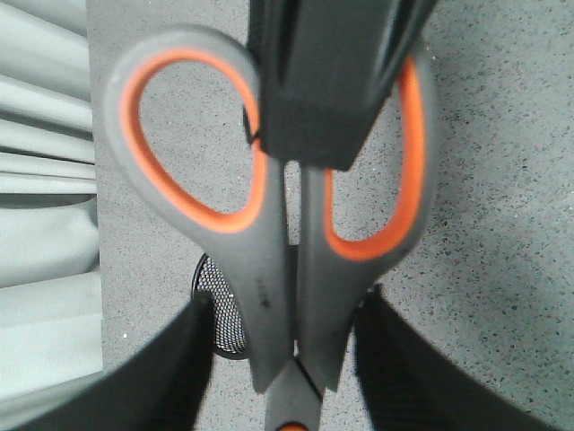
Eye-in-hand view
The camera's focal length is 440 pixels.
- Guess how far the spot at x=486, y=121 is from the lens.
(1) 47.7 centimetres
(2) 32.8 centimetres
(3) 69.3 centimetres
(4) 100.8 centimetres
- (2)
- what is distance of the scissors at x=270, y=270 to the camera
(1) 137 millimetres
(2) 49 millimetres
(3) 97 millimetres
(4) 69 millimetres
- (3)
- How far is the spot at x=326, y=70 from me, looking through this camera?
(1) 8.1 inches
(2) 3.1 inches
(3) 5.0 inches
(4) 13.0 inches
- (2)
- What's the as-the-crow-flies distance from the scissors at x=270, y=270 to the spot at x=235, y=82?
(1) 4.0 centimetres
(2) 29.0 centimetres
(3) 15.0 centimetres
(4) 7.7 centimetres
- (1)
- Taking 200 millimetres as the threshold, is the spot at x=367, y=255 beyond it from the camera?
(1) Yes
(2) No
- (2)
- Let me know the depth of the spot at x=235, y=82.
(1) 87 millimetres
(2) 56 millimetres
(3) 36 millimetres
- (1)
